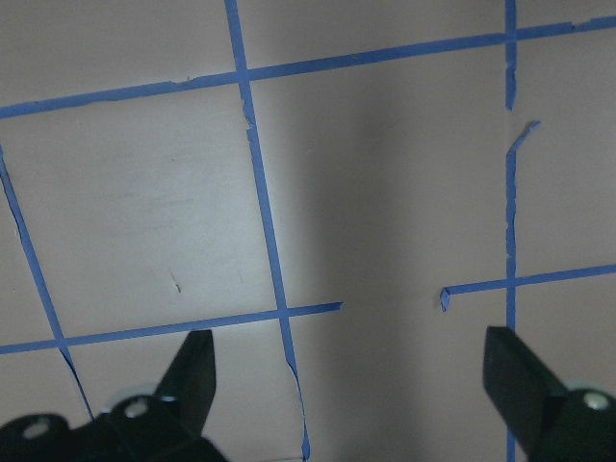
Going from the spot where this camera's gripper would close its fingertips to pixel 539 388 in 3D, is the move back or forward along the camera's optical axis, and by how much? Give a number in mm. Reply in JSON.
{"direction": "back", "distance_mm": 51}

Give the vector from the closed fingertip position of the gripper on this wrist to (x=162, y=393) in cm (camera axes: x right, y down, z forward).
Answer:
(-4.9, 0.1, -5.0)

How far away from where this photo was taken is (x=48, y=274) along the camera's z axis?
453 mm

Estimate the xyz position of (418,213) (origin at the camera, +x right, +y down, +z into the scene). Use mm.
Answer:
(100, -16, 442)

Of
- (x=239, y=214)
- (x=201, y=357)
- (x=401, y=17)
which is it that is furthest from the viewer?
(x=239, y=214)

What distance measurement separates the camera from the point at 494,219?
0.446m

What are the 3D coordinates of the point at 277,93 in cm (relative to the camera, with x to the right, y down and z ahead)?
(-3.4, -12.2, 40.5)

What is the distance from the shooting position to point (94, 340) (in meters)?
0.479

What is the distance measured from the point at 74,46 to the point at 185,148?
0.409ft

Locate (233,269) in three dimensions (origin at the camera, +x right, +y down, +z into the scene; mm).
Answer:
(-83, 40, 456)

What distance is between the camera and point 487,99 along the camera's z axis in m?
0.410

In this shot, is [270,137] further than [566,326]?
No

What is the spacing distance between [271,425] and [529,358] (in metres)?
0.455

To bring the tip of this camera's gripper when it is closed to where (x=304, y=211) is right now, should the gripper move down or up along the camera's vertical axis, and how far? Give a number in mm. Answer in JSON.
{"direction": "up", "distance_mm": 56}

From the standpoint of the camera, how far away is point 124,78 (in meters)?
0.396

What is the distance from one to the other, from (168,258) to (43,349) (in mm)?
179

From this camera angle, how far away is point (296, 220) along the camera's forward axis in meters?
0.442

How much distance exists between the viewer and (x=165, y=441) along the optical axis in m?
0.084

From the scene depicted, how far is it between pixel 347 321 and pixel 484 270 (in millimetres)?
151

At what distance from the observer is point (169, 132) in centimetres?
41.1

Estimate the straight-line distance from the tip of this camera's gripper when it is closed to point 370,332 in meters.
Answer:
0.335

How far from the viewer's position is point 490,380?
13.9 cm

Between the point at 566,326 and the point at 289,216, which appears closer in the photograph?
the point at 289,216

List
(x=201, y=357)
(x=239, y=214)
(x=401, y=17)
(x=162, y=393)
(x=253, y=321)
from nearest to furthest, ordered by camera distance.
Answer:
1. (x=162, y=393)
2. (x=201, y=357)
3. (x=401, y=17)
4. (x=239, y=214)
5. (x=253, y=321)

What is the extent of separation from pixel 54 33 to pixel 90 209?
15.6 centimetres

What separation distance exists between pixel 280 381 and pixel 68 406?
0.241m

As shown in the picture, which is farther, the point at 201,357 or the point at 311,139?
the point at 311,139
